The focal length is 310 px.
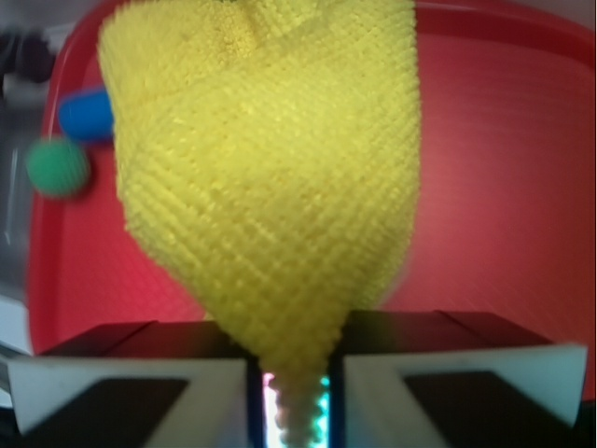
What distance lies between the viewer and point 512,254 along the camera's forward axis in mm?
182

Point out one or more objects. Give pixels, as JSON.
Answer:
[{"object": "yellow cloth", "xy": [270, 177]}]

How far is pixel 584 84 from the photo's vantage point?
6.90 inches

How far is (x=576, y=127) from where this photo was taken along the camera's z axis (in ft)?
0.581

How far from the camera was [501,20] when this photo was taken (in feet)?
0.560

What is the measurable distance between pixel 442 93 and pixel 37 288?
0.328 meters

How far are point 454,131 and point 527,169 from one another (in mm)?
51

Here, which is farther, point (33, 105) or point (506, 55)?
point (33, 105)

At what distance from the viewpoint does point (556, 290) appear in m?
0.178

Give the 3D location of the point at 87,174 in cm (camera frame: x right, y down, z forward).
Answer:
(-14.2, -3.9, 21.6)

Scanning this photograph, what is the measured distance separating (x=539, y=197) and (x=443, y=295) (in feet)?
0.283

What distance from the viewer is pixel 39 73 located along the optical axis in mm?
247

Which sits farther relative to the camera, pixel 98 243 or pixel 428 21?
pixel 98 243

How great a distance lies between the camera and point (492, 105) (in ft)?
0.606

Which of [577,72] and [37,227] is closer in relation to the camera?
[577,72]

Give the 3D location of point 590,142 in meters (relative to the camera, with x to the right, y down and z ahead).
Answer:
(0.199, -0.056, 0.176)

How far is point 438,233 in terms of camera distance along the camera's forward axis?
18.7 centimetres

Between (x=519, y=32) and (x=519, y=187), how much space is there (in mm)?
98
